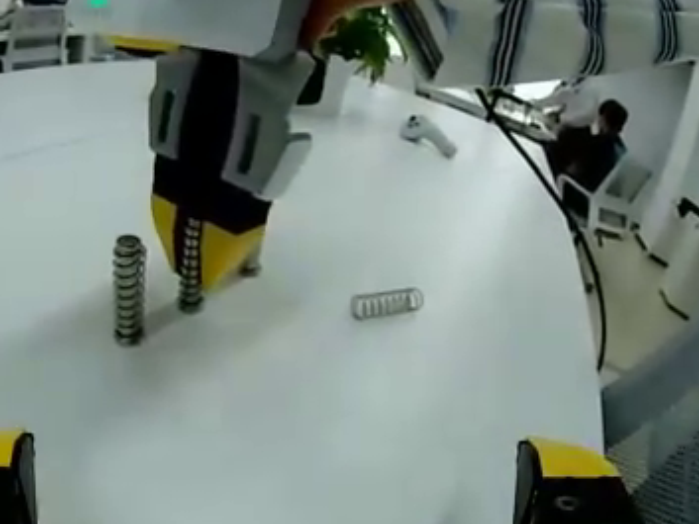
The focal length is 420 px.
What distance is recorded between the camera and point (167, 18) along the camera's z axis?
0.099m

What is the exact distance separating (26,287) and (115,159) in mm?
230

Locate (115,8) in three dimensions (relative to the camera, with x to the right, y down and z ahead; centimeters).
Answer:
(-6.6, -7.6, 9.3)

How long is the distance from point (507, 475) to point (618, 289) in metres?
3.335

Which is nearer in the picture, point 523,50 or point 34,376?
point 34,376

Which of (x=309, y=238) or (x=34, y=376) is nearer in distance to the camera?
(x=34, y=376)

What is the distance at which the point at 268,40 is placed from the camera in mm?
125

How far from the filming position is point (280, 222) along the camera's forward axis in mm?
350

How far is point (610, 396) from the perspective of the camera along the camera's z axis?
0.860 feet

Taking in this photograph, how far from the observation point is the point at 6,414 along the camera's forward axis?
12.5cm

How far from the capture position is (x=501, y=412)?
0.223m

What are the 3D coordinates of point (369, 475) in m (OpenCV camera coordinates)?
(0.011, 0.094, 0.167)

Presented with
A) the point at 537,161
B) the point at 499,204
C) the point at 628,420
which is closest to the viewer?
the point at 628,420

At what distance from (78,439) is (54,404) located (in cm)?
2.2

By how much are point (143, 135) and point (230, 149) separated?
36.8 cm

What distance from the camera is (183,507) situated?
129 millimetres

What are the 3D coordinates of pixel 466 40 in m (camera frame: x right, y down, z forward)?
(0.057, -0.100, 0.169)

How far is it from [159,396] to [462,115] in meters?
1.721

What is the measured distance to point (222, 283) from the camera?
0.836 ft

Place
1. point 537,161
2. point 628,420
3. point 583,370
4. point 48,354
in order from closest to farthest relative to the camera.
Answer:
point 48,354 → point 628,420 → point 583,370 → point 537,161

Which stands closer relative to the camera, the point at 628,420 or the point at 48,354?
the point at 48,354

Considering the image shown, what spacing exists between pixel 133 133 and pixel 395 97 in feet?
3.963

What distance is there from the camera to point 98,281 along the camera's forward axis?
0.716ft
